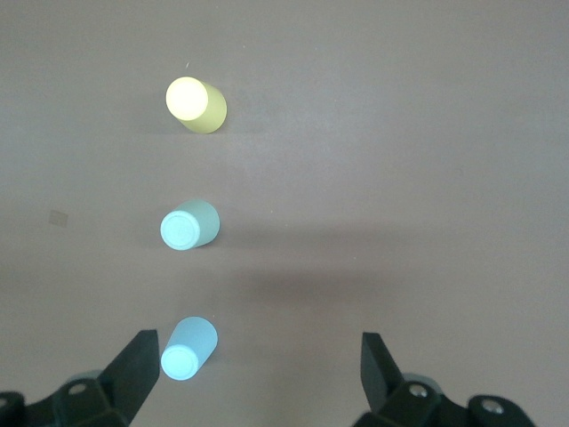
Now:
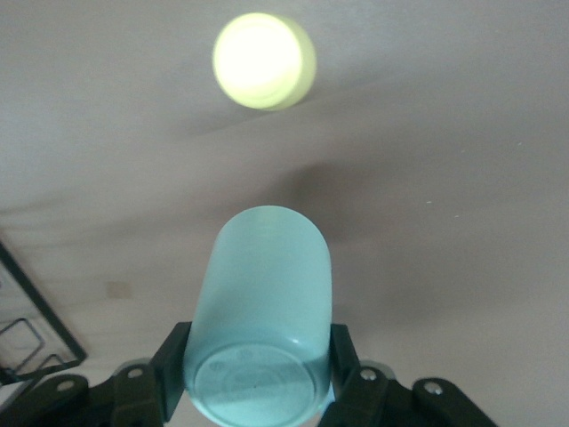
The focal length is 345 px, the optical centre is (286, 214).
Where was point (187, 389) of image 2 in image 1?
on the gripper
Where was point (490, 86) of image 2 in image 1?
[311, 154]
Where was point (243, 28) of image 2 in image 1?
[181, 80]
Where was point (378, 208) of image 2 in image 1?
[240, 207]
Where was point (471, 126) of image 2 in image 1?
[299, 173]
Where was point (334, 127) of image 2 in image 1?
[226, 151]
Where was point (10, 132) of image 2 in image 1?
[35, 96]
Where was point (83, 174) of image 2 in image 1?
[68, 134]
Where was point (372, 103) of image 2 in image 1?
[249, 144]
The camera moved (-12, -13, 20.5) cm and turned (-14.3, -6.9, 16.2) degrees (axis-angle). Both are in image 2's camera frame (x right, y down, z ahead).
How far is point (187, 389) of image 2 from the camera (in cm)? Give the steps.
In image 1: it moves with the camera, so can't triangulate
Estimated depth ≈ 13.1 cm
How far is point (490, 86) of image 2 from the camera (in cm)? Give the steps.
In image 1: (311, 154)
Lens distortion: small
Without the rotation = (311, 154) rotated by (14.3, 6.9, -16.2) degrees = (324, 47)
Shift in x = 324 - 490 = -166 px
Pixels from centre = 324 - 286 = 38 px
Depth = (focal length · move right - pixels from centre · move ahead) / shift = (345 · (-12) - 38 · 20.5) / (-166) = (-4140 - 779) / (-166) = -4919 / (-166) = 29.6 cm
